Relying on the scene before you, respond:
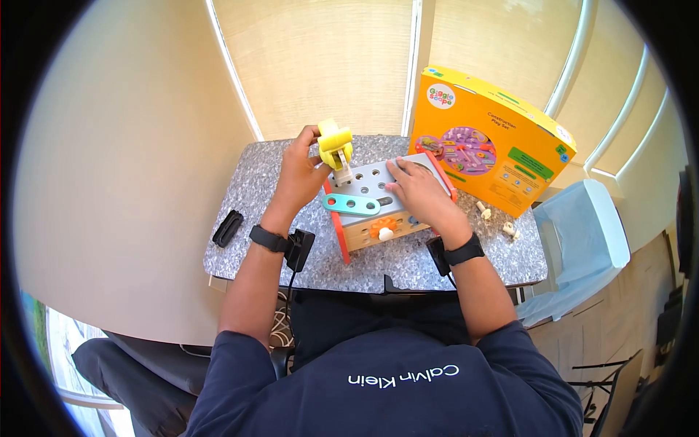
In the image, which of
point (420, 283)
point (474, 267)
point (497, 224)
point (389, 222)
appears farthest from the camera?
point (497, 224)

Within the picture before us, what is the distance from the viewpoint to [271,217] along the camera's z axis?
0.313m

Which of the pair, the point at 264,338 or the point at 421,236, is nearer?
the point at 264,338

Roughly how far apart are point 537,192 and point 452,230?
0.358m

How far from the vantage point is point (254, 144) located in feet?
2.307

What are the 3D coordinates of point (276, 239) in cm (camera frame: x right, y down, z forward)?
(-11.4, 2.5, 31.1)

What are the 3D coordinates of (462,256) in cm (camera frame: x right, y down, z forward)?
(16.2, 5.2, 30.5)

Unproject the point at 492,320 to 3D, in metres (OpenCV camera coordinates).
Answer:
(0.221, 0.157, 0.280)

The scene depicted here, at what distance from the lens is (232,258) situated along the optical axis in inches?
20.18

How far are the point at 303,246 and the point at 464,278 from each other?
0.264 metres

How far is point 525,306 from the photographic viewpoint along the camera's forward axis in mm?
853

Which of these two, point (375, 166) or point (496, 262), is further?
point (496, 262)

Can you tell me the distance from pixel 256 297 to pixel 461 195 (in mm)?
562

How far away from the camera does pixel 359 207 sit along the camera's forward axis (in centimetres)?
38.9

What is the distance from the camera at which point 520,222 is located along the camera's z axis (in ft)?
1.738

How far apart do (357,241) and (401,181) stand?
0.142 m

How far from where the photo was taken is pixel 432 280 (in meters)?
0.477

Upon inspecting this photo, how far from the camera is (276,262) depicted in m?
0.326

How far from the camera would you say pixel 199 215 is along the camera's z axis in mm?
740

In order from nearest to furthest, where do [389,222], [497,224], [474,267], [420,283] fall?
[474,267]
[389,222]
[420,283]
[497,224]

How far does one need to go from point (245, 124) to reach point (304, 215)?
737mm

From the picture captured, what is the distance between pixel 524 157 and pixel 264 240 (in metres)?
0.553

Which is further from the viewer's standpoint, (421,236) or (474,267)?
(421,236)
